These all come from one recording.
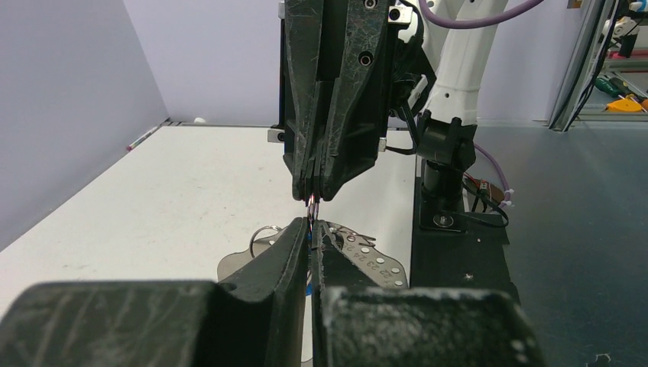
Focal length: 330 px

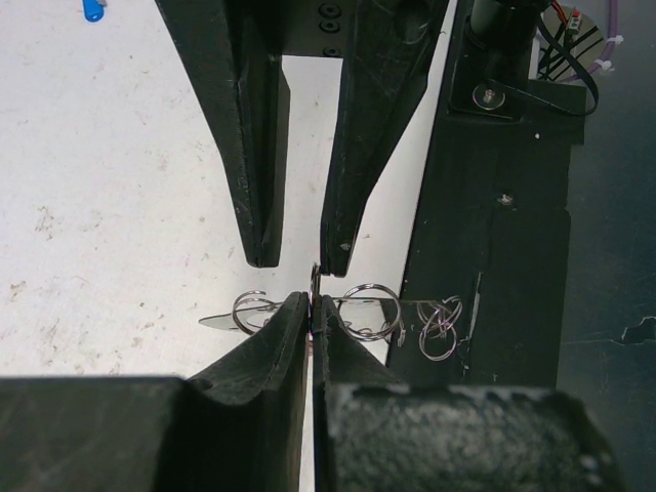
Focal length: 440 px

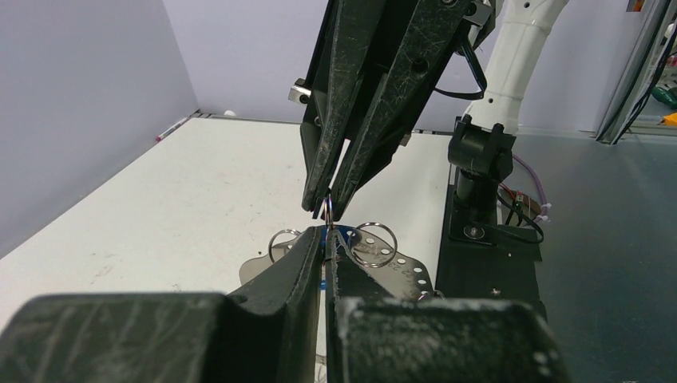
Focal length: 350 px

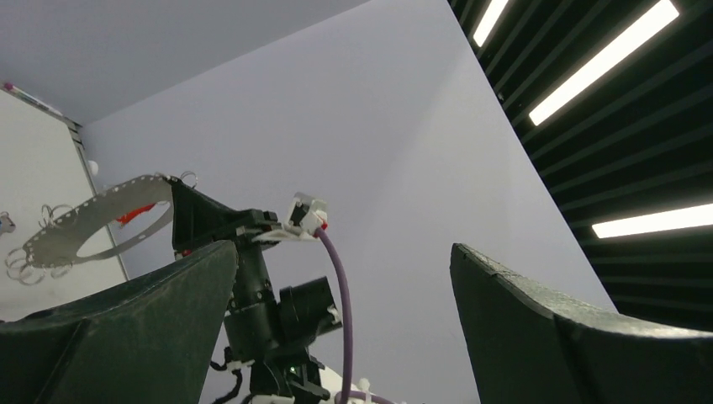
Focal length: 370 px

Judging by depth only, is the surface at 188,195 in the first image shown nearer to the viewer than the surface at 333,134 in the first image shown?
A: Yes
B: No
B
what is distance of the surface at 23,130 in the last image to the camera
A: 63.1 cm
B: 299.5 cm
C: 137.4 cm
A
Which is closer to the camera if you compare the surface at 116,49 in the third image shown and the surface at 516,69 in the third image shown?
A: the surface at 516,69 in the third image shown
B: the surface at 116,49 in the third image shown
A
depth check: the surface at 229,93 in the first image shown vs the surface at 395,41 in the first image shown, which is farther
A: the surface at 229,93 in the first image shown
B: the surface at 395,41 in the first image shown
A
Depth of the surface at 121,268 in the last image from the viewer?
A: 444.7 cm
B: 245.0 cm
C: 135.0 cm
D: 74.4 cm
D
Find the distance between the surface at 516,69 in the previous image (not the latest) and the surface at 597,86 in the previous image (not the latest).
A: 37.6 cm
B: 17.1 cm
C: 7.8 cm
A
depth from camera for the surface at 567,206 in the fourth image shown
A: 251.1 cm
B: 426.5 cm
A
